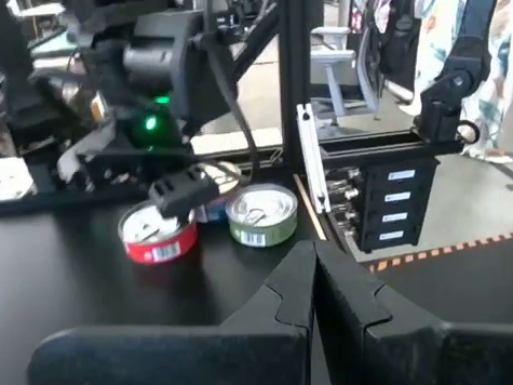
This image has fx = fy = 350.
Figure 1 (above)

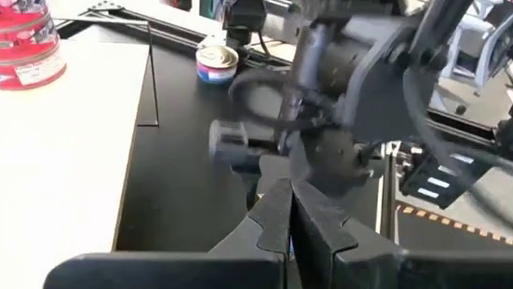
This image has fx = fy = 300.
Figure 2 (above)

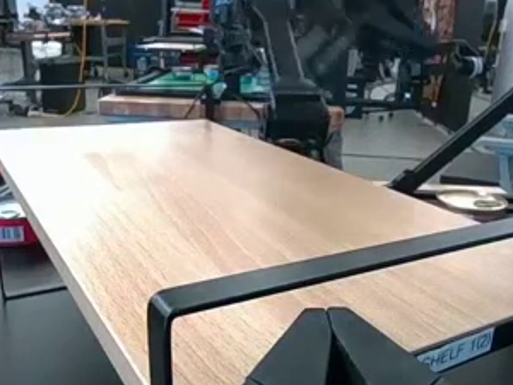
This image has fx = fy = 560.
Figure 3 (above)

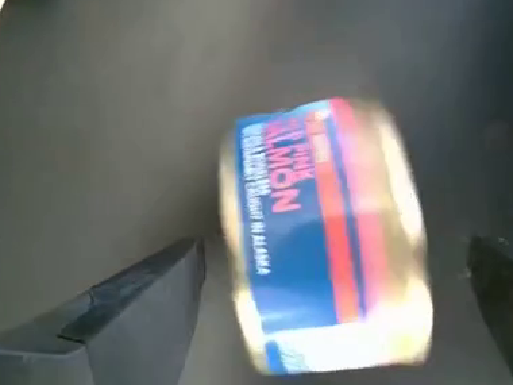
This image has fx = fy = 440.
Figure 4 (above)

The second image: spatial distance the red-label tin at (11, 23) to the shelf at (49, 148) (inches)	4.8
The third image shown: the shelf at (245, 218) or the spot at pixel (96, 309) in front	spot at pixel (96, 309)
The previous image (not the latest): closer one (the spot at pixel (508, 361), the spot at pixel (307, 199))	spot at pixel (307, 199)
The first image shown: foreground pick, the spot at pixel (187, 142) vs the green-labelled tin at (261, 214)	spot at pixel (187, 142)
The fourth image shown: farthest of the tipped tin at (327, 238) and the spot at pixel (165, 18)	spot at pixel (165, 18)
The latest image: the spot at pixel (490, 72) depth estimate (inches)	7.0
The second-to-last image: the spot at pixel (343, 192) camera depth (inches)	12.8
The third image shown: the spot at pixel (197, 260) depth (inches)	8.7
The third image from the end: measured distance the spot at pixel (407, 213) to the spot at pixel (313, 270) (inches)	64.8
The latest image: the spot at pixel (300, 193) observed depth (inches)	3.8
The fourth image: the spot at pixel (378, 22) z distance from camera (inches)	7.0
